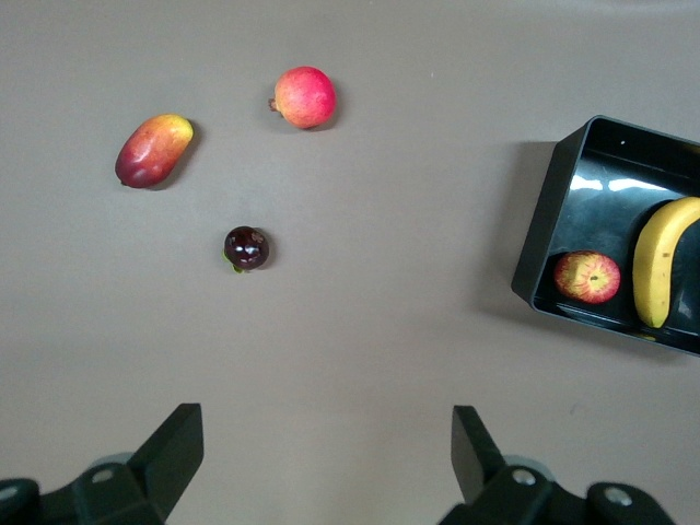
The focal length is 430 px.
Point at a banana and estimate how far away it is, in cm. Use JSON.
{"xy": [660, 261], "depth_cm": 56.4}
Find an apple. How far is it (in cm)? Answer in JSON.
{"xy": [587, 278], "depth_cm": 54.2}
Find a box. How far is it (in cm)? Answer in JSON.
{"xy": [543, 235], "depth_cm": 53.6}
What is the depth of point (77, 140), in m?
0.608
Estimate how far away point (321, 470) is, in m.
0.653
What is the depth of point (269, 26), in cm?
58.4
